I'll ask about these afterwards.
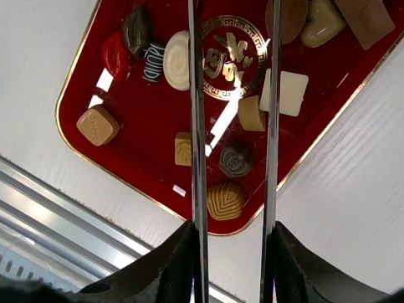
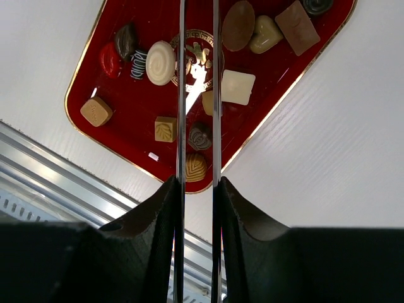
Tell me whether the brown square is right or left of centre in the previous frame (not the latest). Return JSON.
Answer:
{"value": "right"}
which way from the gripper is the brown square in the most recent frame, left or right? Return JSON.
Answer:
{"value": "right"}
